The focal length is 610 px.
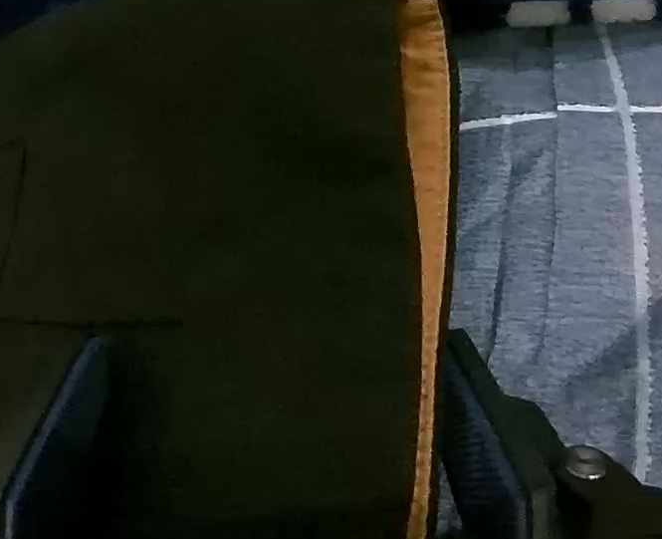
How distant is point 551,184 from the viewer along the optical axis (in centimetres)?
14.2

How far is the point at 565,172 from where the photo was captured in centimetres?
14.3

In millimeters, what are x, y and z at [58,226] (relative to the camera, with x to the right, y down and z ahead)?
(-69, -10, 144)

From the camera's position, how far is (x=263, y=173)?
0.133 metres

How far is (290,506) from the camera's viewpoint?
10.0 cm

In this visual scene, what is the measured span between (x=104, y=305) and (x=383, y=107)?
0.248 ft

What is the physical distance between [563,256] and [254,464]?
0.080m

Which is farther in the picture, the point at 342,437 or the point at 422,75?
the point at 422,75

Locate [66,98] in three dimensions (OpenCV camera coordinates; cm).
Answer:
(-7.6, -4.8, 15.8)

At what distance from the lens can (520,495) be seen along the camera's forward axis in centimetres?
7.6

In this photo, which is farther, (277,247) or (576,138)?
(576,138)

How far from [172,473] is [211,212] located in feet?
0.190

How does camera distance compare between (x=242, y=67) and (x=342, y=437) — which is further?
(x=242, y=67)

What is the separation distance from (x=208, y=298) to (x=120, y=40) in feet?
0.265

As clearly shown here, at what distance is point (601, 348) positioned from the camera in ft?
0.391

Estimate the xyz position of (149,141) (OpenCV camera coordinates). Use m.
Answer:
(-0.045, -0.031, 0.145)

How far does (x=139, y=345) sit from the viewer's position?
0.124 metres

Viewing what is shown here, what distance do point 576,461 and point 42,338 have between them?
112 mm

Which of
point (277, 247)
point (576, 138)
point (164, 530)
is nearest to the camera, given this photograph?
point (164, 530)

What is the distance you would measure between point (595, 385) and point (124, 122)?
0.423ft

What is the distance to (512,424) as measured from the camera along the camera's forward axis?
0.091m

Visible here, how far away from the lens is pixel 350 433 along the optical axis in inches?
4.10

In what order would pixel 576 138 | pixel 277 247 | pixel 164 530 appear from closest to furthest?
pixel 164 530 < pixel 277 247 < pixel 576 138
